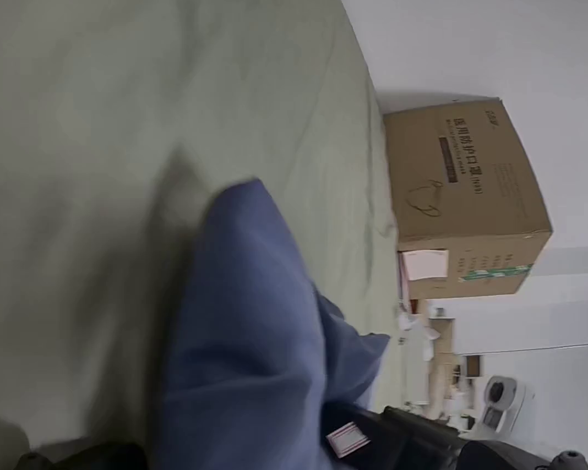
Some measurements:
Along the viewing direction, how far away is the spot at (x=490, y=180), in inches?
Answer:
34.3 in.
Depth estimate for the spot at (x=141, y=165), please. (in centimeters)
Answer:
11.1 cm.
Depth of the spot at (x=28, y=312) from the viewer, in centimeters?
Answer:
6.4 cm.
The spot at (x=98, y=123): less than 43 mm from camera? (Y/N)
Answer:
N.
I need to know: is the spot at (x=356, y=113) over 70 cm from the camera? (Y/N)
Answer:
N.
